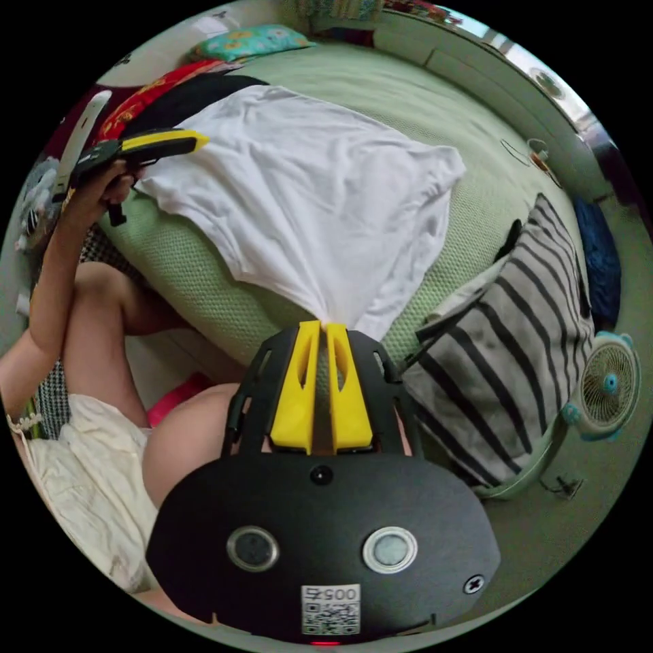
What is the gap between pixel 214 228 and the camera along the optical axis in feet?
0.664

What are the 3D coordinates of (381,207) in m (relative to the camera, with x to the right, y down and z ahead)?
(0.072, -0.162, 0.217)

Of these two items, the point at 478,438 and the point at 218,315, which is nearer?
the point at 478,438

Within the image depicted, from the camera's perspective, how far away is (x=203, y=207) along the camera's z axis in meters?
0.206

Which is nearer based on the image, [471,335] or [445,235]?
[471,335]

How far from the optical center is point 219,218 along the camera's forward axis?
0.205m

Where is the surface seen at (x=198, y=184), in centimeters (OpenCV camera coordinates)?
(-19.9, -22.4, 20.2)

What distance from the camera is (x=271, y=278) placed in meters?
0.200

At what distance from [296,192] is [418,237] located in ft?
0.571

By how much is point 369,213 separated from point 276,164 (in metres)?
0.159

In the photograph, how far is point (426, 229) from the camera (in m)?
0.219

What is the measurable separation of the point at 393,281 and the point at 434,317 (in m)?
0.068

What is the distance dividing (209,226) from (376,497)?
30.1cm

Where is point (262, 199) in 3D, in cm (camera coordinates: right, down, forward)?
(-8.5, -17.0, 20.7)

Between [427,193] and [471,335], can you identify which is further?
[427,193]

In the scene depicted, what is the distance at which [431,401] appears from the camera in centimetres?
15.8

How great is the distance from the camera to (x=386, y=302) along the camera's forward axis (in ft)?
0.701

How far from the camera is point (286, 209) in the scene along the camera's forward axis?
212mm

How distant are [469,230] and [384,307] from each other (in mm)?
201

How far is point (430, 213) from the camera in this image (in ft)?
0.710

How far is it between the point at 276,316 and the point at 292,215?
130 mm
